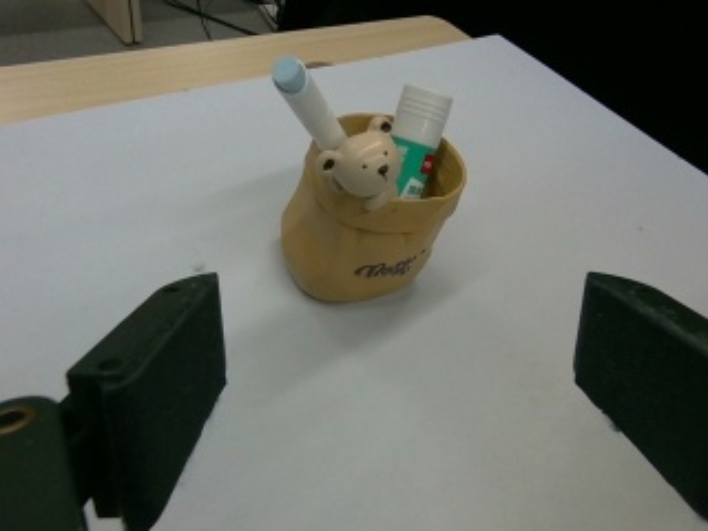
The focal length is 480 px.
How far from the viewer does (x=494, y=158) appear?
399 mm

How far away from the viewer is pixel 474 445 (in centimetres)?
22.9

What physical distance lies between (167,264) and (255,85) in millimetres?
195

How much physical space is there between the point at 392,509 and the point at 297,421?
5.6 cm

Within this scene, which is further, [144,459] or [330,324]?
[330,324]

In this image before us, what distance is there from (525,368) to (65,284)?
0.801 ft

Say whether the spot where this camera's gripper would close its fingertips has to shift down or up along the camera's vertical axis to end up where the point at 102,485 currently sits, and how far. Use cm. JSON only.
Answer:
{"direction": "down", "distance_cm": 2.4}

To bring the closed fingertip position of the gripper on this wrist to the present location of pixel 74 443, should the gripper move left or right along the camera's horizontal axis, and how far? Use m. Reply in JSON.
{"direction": "left", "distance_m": 0.048}

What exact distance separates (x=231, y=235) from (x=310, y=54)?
283 mm

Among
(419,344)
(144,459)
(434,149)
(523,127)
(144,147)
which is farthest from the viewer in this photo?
(523,127)

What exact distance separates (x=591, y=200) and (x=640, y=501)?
24.0 cm

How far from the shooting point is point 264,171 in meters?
0.323

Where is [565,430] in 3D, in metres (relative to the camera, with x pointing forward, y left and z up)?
(0.246, -0.110, -0.085)

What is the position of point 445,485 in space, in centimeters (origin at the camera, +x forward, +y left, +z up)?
(21.4, -4.1, -9.9)

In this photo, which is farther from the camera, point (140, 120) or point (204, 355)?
point (140, 120)

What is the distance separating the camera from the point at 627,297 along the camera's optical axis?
0.085m

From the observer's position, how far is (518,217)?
0.353 meters

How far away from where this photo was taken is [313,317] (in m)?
0.256

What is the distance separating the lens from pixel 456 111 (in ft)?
1.422

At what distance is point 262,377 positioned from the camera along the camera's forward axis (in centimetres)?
22.8

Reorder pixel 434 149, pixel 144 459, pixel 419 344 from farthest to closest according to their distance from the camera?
pixel 419 344
pixel 434 149
pixel 144 459

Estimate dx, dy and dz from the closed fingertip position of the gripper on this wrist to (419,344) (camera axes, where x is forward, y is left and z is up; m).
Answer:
(0.147, -0.024, -0.035)

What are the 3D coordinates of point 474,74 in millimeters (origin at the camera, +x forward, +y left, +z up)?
(492, -124, 197)

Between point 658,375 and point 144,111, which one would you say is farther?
point 144,111

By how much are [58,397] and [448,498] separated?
0.564 feet

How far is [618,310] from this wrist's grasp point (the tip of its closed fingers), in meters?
0.046

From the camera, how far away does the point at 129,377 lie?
6.4 cm
